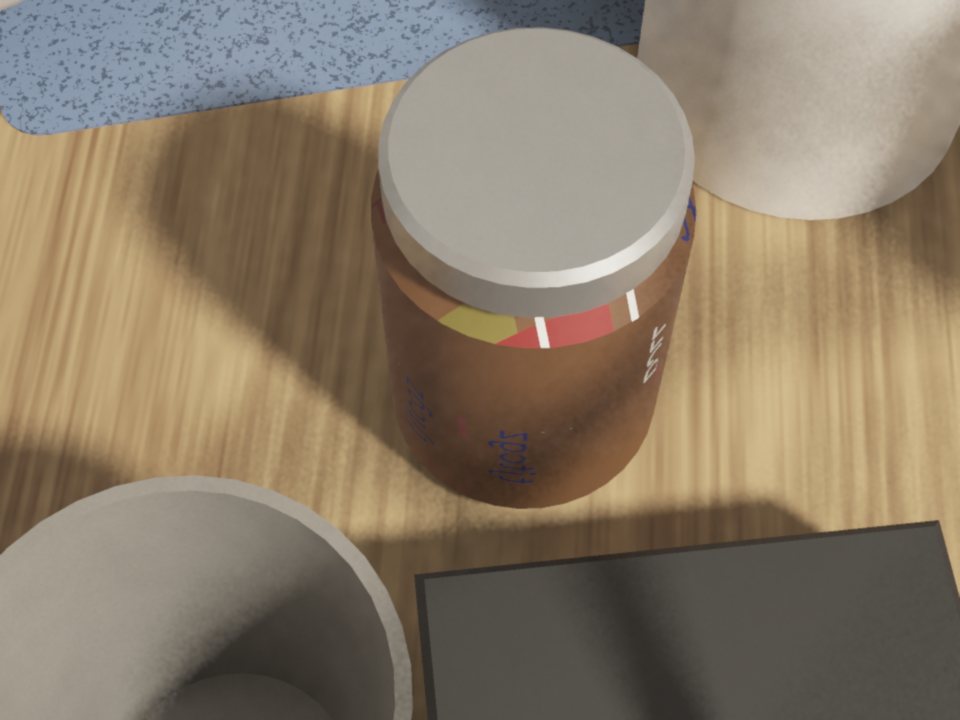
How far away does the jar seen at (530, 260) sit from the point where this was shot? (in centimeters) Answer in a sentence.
The depth is 27.0 cm.

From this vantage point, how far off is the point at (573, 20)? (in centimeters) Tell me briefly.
Estimated at 43.0 cm.

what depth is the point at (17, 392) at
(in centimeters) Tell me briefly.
Roughly 37.7 cm from the viewpoint.

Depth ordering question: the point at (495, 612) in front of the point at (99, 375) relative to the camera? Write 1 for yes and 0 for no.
1

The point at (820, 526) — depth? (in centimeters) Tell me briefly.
About 36.0 cm from the camera.

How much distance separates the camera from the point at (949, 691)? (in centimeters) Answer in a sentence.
I'd say 29.8 cm.

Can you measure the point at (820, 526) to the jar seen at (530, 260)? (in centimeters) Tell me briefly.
Around 12.8 cm.

